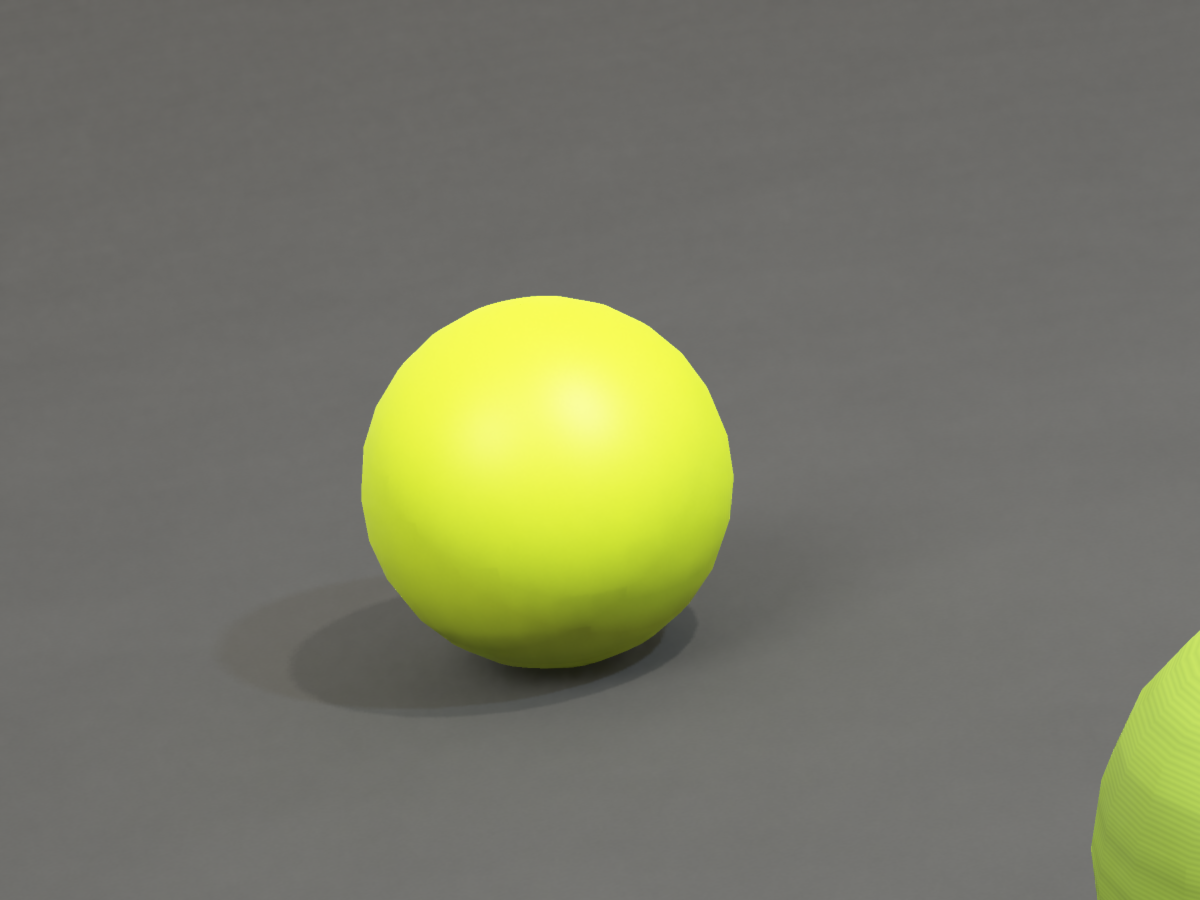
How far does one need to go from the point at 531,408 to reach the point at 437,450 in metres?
0.018

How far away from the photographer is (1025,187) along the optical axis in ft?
2.835

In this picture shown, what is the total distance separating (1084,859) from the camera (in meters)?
0.422

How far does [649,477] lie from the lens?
50.2 centimetres

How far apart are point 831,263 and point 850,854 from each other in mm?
391

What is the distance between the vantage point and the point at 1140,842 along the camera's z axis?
31.8cm

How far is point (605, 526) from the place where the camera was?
0.499m

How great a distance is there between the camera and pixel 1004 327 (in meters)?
0.714

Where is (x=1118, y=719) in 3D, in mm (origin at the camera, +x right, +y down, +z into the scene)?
(83, 43, 469)

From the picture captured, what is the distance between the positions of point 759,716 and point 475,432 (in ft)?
0.222

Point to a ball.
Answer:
(546, 482)

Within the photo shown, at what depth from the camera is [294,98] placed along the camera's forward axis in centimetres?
128.0

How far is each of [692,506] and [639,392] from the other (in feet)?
0.072

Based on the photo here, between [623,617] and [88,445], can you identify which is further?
[88,445]

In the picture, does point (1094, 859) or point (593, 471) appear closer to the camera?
point (1094, 859)

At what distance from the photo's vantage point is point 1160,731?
0.322 metres

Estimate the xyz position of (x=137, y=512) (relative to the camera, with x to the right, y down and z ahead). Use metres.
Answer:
(-0.107, 0.014, 0.680)

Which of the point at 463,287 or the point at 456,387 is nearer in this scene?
the point at 456,387
